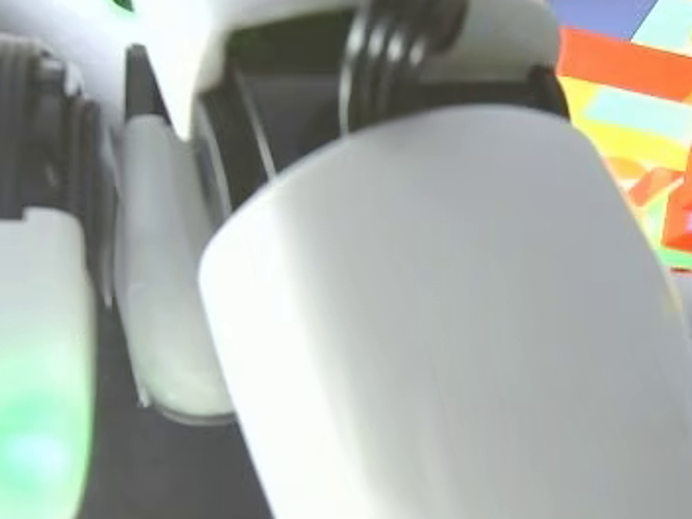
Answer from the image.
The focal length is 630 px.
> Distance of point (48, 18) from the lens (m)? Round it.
~0.32 m.
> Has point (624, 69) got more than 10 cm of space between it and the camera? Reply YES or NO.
YES.
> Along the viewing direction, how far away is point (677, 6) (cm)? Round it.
~18 cm.
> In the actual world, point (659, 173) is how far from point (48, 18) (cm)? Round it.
~30 cm.
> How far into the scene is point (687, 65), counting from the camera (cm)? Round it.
~21 cm.
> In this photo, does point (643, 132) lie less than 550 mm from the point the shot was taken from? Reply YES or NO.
YES.
